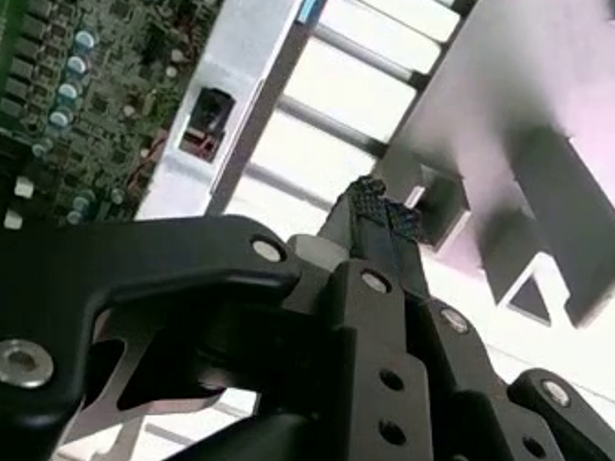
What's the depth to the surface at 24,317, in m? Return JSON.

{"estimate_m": 0.079}

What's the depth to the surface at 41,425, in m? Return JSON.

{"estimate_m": 0.069}

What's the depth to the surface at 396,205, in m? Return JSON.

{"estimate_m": 0.167}

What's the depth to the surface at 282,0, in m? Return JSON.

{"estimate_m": 0.177}

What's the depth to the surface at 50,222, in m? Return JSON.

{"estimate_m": 0.375}

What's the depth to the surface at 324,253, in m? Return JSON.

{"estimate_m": 0.136}

